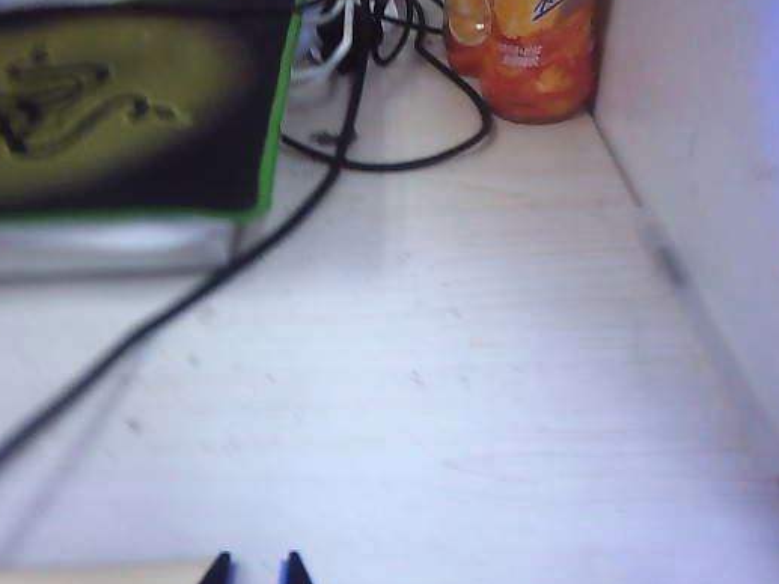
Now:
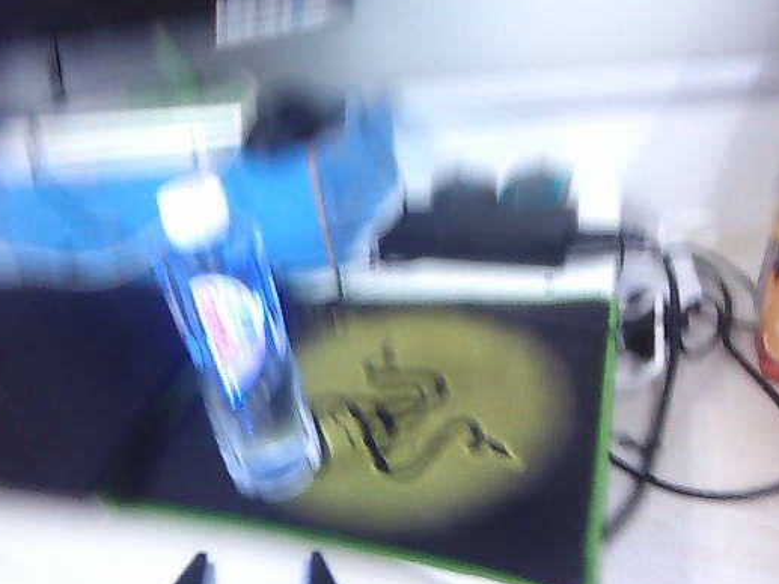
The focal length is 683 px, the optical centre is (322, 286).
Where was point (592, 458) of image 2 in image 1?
[269, 100]
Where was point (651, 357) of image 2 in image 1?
[340, 42]
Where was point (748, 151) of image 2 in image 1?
out of view
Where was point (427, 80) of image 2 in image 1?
out of view
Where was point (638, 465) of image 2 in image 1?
[332, 153]
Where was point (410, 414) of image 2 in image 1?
[61, 102]
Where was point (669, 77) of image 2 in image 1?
out of view
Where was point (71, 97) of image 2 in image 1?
out of view
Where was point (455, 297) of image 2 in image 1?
[127, 2]
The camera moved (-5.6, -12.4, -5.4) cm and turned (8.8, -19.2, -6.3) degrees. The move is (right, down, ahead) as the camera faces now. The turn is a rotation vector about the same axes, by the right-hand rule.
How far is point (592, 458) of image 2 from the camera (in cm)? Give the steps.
Same point in image 1: (269, 100)
Lens distortion: small
Without the rotation = (269, 100) rotated by (-8.8, 19.2, 6.3) degrees = (516, 213)
Parallax in y = 213 - 458 = -245 px
Pixels from centre = 213 - 286 = -73 px
Depth = (focal length * move down - pixels from centre * move ahead) / parallax = (683 * (-12.4) - (-73) * (-5.4)) / (-245) = (-8469.2 - 394.2) / (-245) = -8863.4 / (-245) = 36.2 cm
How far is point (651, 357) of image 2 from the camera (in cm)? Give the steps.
Same point in image 1: (340, 42)
Lens distortion: small
Without the rotation = (340, 42) rotated by (-8.8, 19.2, 6.3) degrees = (597, 159)
Parallax in y = 159 - 357 = -198 px
Pixels from centre = 159 - 286 = -127 px
Depth = (focal length * move down - pixels from centre * move ahead) / parallax = (683 * (-12.4) - (-127) * (-5.4)) / (-198) = (-8469.2 - 685.8) / (-198) = -9155 / (-198) = 46.2 cm
